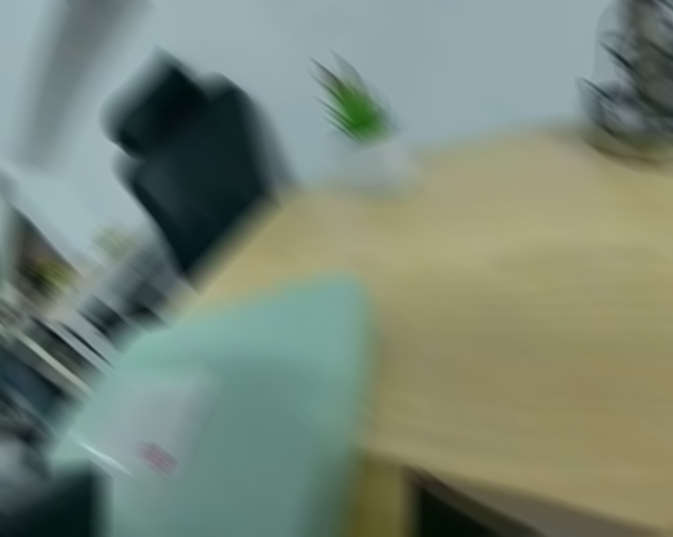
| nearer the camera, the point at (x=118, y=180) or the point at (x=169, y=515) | The point at (x=169, y=515). |
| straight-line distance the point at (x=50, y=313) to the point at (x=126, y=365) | 1140mm. |
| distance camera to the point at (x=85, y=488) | 48mm. |
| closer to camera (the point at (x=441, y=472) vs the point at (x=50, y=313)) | The point at (x=441, y=472). |
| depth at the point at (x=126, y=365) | 188mm. |
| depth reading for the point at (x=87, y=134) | 1034mm. |
